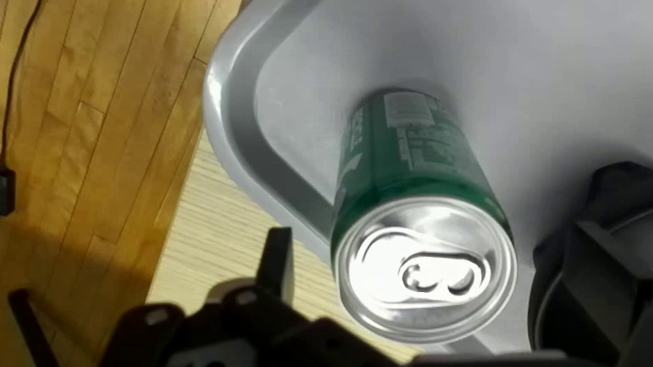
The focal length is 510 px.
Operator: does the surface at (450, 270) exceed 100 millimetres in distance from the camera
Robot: yes
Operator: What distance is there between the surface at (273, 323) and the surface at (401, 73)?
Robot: about 153 millimetres
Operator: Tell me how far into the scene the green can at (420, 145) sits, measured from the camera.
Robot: about 165 millimetres
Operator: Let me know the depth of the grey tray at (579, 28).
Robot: about 212 millimetres
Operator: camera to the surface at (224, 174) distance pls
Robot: about 260 millimetres
